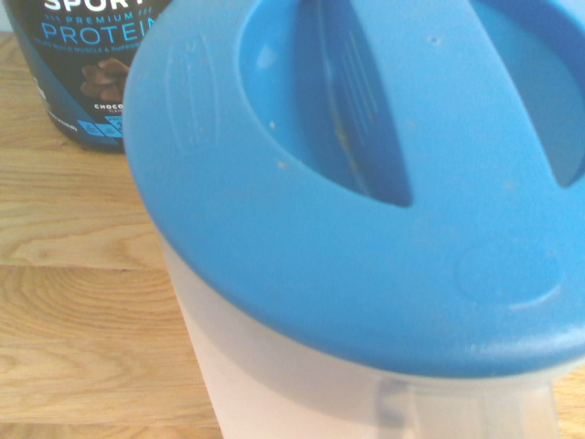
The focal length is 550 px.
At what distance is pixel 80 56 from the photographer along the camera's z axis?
1.096 feet

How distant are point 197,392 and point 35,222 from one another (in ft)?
0.54

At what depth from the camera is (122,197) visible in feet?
1.29

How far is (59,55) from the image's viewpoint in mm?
335

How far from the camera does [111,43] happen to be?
1.079ft

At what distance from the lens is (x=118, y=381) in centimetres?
32.1

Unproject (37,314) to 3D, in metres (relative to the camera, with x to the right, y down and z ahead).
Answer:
(-0.155, 0.061, 0.340)

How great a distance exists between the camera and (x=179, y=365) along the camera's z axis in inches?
12.93

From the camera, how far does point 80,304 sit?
346 millimetres

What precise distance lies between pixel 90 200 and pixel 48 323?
0.300 ft

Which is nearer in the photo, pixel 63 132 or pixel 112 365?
pixel 112 365

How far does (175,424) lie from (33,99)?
281mm

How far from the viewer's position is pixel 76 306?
345mm

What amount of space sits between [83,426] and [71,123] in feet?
0.65

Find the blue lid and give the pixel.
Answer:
(366, 184)

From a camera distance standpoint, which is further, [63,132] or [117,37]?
[63,132]

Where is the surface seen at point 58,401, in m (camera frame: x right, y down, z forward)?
(-0.131, 0.105, 0.312)
